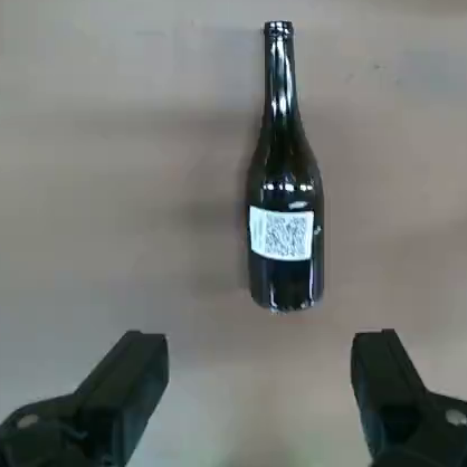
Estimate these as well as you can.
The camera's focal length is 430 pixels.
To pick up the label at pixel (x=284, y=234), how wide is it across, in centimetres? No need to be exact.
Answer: Roughly 6 centimetres.
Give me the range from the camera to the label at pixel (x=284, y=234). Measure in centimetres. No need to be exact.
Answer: Close to 43 centimetres.
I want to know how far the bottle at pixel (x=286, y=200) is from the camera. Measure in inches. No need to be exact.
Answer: Looks like 17 inches.
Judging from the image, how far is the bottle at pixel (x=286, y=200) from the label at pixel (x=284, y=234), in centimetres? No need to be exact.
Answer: Roughly 3 centimetres.
